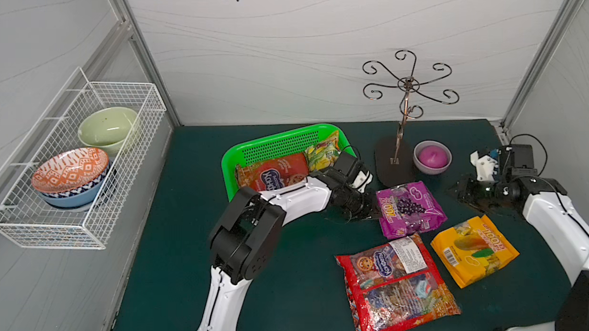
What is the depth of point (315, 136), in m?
1.122
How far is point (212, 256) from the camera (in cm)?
56.9
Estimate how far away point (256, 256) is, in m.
0.541
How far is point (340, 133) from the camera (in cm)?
108.4
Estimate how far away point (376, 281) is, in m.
0.843
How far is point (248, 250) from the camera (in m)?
0.544
